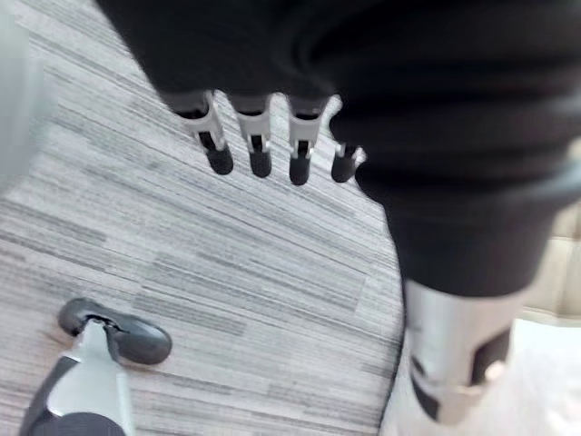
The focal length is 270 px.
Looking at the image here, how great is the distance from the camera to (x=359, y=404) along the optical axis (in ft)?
2.361

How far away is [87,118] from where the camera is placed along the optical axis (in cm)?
51.0

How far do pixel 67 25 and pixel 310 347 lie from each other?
0.829 meters

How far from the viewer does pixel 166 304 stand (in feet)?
1.807

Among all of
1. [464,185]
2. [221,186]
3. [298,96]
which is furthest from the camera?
[221,186]

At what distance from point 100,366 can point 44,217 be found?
29.4 cm

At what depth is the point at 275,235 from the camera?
64.3cm

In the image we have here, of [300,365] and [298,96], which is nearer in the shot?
[298,96]

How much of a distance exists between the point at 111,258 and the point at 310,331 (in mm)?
456

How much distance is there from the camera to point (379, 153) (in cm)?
5.0

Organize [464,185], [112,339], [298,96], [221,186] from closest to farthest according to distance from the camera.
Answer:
[464,185], [298,96], [112,339], [221,186]

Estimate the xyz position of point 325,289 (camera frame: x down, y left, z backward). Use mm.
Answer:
(159, -71, -691)

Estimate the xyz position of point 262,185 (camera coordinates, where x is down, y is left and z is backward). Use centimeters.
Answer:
(-9.4, 8.1, -63.5)

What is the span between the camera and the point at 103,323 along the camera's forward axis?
0.473 m

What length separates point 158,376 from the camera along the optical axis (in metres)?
0.541

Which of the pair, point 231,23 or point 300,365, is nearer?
point 231,23

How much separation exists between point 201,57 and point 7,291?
2.064 ft

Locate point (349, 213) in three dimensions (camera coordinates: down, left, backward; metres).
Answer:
(-0.033, -0.139, -0.723)

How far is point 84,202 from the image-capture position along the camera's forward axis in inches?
19.85

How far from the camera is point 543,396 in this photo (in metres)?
0.473

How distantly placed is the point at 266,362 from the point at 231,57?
2.197ft

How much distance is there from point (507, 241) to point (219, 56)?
6.8 centimetres

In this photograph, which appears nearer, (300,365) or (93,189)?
(93,189)
